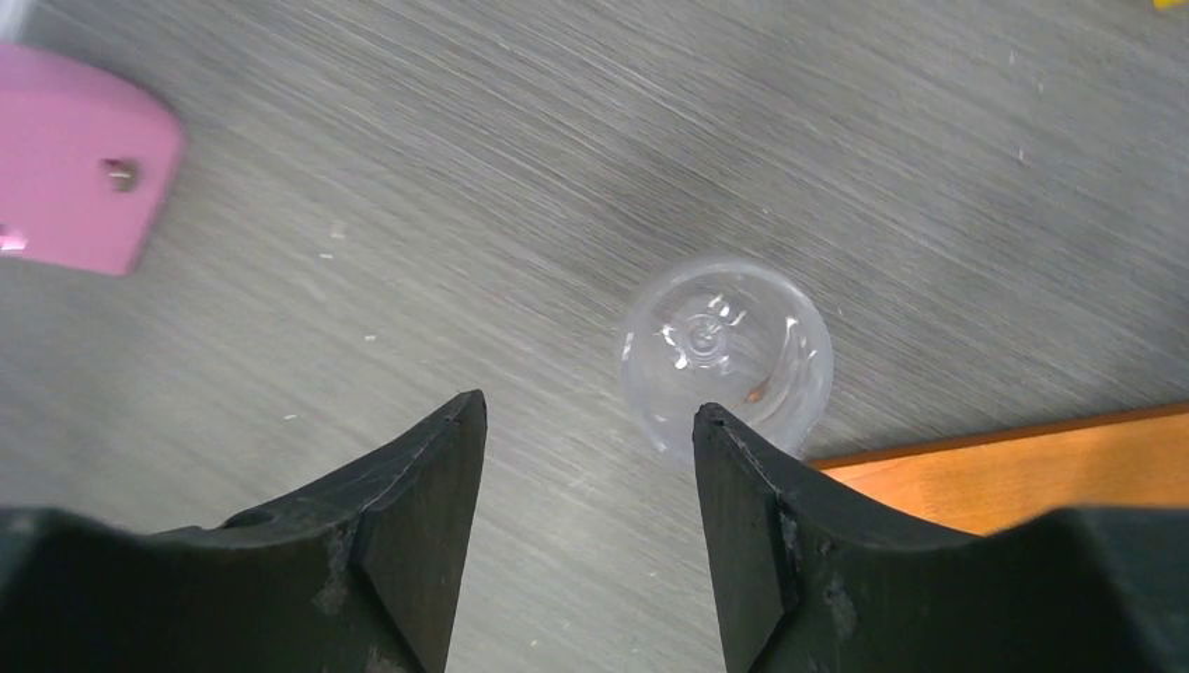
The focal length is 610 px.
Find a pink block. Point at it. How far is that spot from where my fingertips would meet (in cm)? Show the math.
Where the fingertips would meet: at (585, 407), depth ~ 14.9 cm
Pink block: at (84, 122), depth ~ 31.2 cm
Forward = object depth - fingertip depth = 31.2 - 14.9 = 16.3 cm
Right of the fingertips ~ -26.3 cm
Down from the fingertips ~ -12.9 cm
Distance = sqrt(forward**2 + right**2 + down**2) = sqrt(16.3**2 + (-26.3)**2 + (-12.9)**2) = 33.5 cm
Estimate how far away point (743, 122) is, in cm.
33.3
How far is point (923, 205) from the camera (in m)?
0.327
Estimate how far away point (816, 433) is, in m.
0.342
